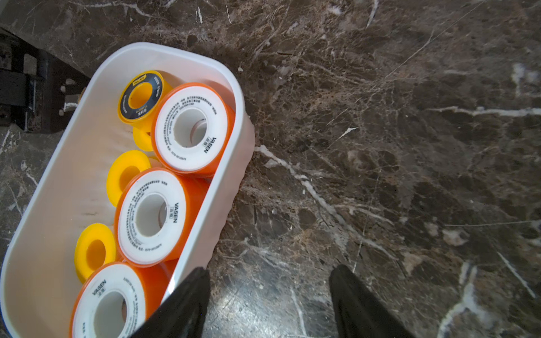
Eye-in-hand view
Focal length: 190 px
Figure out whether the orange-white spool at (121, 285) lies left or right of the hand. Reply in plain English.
Left!
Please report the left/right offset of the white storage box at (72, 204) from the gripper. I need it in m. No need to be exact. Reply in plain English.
For the white storage box: 0.20 m to the left.
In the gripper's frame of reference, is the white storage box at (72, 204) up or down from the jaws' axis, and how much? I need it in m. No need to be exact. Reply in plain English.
In the tool frame, the vertical correction needed to align with the white storage box at (72, 204) is 0.03 m down.
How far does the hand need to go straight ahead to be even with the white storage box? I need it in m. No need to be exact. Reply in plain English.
Close to 0.09 m.
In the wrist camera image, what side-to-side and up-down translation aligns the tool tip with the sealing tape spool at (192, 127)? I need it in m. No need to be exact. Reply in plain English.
0.07 m to the left and 0.04 m up.
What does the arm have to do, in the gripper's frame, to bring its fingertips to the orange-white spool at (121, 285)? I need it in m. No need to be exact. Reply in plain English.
The hand-frame displacement from the fingertips to the orange-white spool at (121, 285) is 0.12 m to the left, 0.06 m down and 0.03 m forward.
